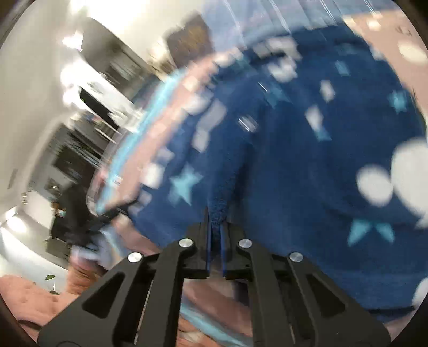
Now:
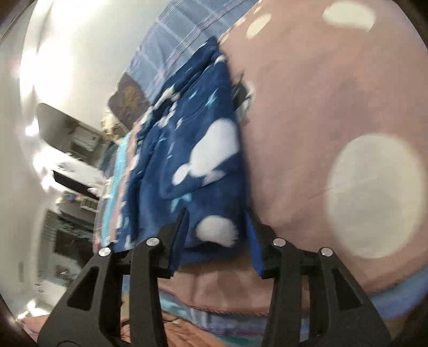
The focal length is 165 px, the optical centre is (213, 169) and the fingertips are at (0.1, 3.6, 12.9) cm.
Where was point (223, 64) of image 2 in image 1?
[386, 64]
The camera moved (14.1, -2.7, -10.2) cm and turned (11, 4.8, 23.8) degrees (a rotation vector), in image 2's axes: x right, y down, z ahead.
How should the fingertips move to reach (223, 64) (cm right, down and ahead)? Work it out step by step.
In image 1: (386, 64)
Lens distortion: too large to triangulate
Depth by eye ≈ 26.3 cm
Right of the camera ≈ 1.8 cm
Down from the camera ≈ -19.7 cm
Offset = (right, down, depth) − fingertips = (1.8, -19.7, 26.3) − (0.1, 3.6, 12.9) = (1.7, -23.3, 13.4) cm
Between the fingers? no
